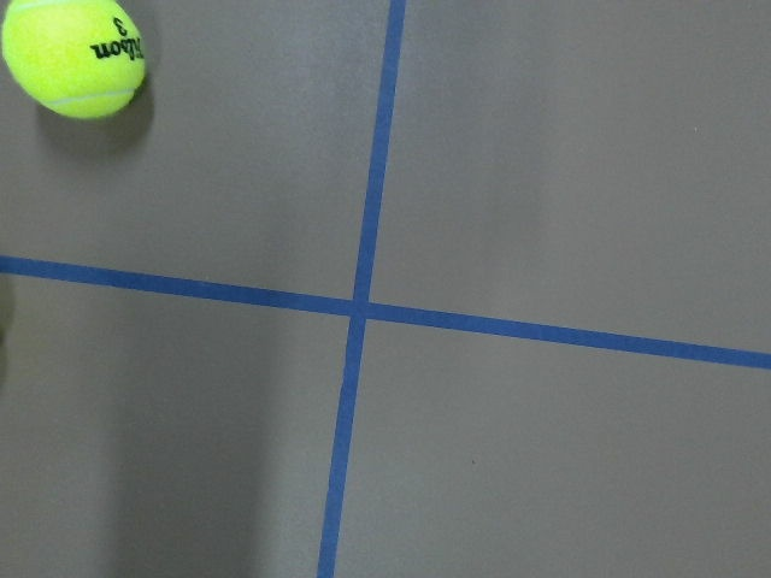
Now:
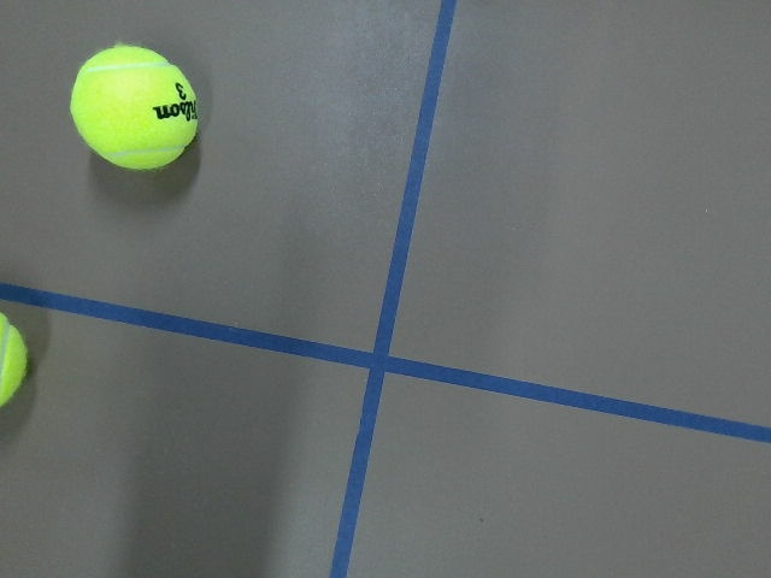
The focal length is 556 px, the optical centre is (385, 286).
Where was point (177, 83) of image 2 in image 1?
[115, 18]
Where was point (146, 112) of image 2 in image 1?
[83, 52]
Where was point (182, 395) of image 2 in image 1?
[157, 355]
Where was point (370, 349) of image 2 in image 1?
[349, 297]
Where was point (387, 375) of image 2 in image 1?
[368, 322]
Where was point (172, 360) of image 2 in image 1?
[143, 320]
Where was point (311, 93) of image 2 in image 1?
[268, 24]
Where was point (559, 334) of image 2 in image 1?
[546, 269]
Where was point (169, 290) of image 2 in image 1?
[133, 247]
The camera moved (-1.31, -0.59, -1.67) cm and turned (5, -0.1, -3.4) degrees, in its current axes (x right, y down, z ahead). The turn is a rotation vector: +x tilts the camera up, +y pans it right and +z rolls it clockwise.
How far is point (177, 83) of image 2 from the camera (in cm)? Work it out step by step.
In image 1: (115, 18)
Lens distortion: small
Without the rotation = (115, 18) rotated by (-5, 0.1, 3.4) degrees = (141, 61)
Shift in x = 141 − 177 = -36 px
Pixels from centre = 141 − 385 = -244 px
Depth = (focal length × move right − pixels from centre × move ahead) ÷ shift = (556 × (-1.31) − (-244) × (-1.67)) ÷ (-36) = (-728.36 − 407.48) ÷ (-36) = -1135.84 ÷ (-36) = 31.6 cm
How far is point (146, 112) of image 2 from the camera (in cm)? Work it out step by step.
In image 1: (83, 52)
Lens distortion: small
Without the rotation = (83, 52) rotated by (-5, 0.1, 3.4) degrees = (107, 91)
Shift in x = 107 − 146 = -39 px
Pixels from centre = 107 − 385 = -278 px
Depth = (focal length × move right − pixels from centre × move ahead) ÷ shift = (556 × (-1.31) − (-278) × (-1.67)) ÷ (-39) = (-728.36 − 464.26) ÷ (-39) = -1192.62 ÷ (-39) = 30.6 cm
